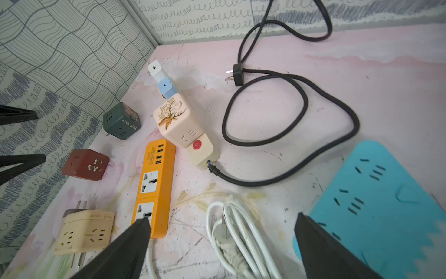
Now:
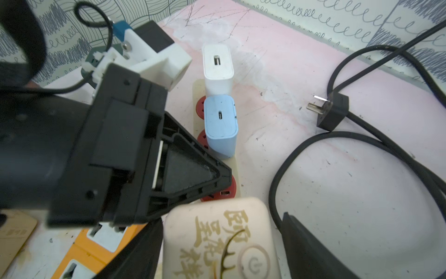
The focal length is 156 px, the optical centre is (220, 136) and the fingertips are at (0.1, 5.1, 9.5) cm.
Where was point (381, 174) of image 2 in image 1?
[274, 90]
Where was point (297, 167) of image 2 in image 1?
[233, 112]
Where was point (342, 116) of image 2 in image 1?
[240, 74]
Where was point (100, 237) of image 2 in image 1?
[147, 189]
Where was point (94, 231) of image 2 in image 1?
[143, 189]
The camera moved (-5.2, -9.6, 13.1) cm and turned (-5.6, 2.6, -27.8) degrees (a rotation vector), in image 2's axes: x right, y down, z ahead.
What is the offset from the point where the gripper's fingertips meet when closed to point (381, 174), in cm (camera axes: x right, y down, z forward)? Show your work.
Match in image 1: (274, 90)
Lens distortion: small
Corrected for the turn = (274, 90) rotated by (5.6, -2.6, 27.8) degrees = (287, 104)
Parallax in x = 287 - 381 = -94 px
Pixels from centre = 287 - 220 = 67 px
Depth = (focal length * move right - pixels from centre * move ahead) / parallax = (156 * (-5.2) - 67 * 13.1) / (-94) = (-811.2 - 877.7) / (-94) = -1688.9 / (-94) = 18.0 cm
Right of the camera: about 18.5 cm
Down from the camera: about 4.0 cm
Offset = (right, down, depth) - fingertips = (18.5, 4.0, 18.0) - (0.1, 5.1, 9.5) = (18.4, -1.1, 8.5) cm
Between the fingers? no
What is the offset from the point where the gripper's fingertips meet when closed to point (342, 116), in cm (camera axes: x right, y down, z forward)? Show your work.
Match in image 1: (240, 74)
Lens distortion: small
Corrected for the turn = (240, 74) rotated by (5.6, -2.6, 27.8) degrees = (265, 72)
Parallax in x = 265 - 342 = -77 px
Pixels from centre = 265 - 220 = 45 px
Depth = (focal length * move right - pixels from centre * move ahead) / parallax = (156 * (-5.2) - 45 * 13.1) / (-77) = (-811.2 - 589.5) / (-77) = -1400.7 / (-77) = 18.2 cm
Right of the camera = (x - centre x) * depth / focal length = (342 - 220) * 18.2 / 156 = 14.2 cm
Down from the camera = (y - centre y) * depth / focal length = (116 - 136) * 18.2 / 156 = -2.3 cm
Offset = (right, down, depth) - fingertips = (14.2, -2.3, 18.2) - (0.1, 5.1, 9.5) = (14.1, -7.4, 8.7) cm
Between the fingers? no
